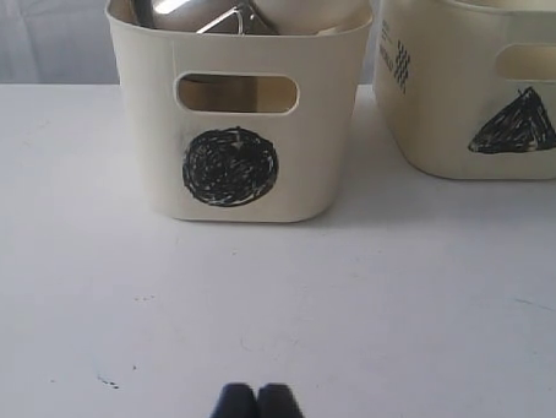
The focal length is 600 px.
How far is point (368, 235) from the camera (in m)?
0.452
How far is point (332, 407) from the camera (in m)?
0.316
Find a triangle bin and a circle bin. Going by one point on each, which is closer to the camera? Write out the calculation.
Triangle bin: pixel (507, 117), depth ≈ 46.6 cm
Circle bin: pixel (239, 136), depth ≈ 39.4 cm
Comparison: 39.4 < 46.6
Answer: circle bin
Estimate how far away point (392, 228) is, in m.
0.461
